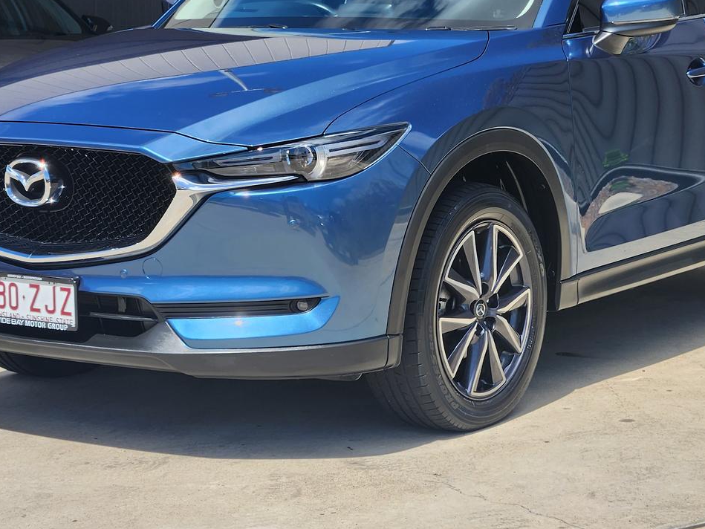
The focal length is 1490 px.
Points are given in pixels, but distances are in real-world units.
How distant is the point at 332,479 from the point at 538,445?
704 millimetres

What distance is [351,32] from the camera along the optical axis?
496cm

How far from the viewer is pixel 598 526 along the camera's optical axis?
3.91 m

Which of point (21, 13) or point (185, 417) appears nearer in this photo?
point (185, 417)

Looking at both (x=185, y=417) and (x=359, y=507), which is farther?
(x=185, y=417)

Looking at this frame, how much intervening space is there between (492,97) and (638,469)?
47.5 inches

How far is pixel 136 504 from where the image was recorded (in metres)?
4.14

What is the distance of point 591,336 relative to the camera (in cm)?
614

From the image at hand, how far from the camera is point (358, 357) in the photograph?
4238mm

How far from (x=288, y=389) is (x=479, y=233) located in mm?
1068

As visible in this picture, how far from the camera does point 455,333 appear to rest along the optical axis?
183 inches

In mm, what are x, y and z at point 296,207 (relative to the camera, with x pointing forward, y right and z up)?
(4073, -154, 156)

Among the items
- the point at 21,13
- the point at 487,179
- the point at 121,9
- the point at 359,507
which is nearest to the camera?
the point at 359,507

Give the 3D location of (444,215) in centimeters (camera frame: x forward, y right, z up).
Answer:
(442, 27, 14)

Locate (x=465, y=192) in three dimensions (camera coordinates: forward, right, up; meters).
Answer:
(4.52, 0.34, 0.22)

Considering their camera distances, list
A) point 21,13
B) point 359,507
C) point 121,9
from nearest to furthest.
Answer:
point 359,507 → point 21,13 → point 121,9

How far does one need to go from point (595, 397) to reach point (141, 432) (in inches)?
61.9

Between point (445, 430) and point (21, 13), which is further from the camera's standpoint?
point (21, 13)

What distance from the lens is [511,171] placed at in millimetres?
4867

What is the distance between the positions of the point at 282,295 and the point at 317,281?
4.1 inches

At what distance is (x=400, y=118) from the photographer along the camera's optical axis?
426 centimetres

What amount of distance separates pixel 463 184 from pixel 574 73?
67 cm

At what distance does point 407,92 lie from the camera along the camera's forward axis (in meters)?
4.32
